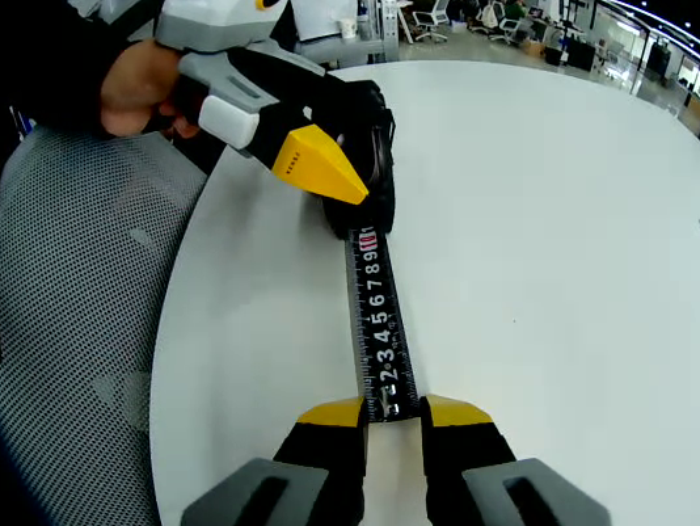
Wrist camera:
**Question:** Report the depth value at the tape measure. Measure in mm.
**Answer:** 115 mm

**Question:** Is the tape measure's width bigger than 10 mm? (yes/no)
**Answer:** yes

